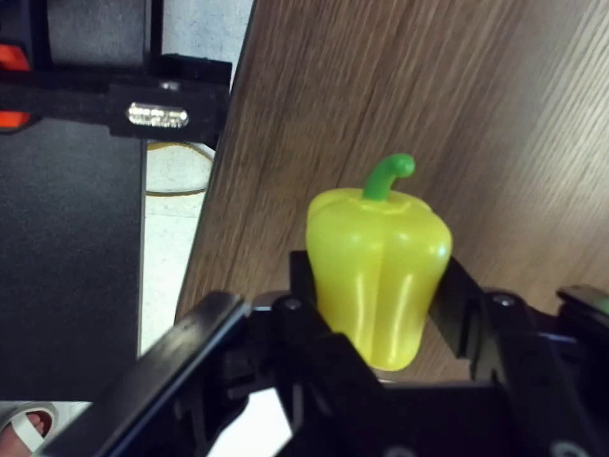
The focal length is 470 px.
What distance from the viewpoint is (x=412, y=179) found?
23.0 cm

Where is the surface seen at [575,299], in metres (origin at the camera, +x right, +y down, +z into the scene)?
(0.072, 0.019, 0.125)

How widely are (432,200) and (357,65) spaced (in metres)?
0.078

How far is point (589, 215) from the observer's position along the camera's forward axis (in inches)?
10.08

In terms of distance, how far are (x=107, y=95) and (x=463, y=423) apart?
5.12 inches

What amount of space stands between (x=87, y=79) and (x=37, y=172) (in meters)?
0.066

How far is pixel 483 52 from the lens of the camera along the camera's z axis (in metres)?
0.211

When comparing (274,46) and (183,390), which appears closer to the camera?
(183,390)

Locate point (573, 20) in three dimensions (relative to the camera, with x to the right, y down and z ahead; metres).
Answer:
(0.120, -0.093, 0.211)

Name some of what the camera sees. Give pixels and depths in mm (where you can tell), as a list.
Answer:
- green stem [387,178]
- black bench [16,266]: 211 mm

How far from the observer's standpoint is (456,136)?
0.739 ft

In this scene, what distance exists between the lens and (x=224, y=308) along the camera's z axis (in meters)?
0.118

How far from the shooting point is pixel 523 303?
0.423 feet

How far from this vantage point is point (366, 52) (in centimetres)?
20.3

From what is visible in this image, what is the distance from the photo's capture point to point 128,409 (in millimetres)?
86

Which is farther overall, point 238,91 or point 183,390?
point 238,91

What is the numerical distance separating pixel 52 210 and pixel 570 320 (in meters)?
0.199
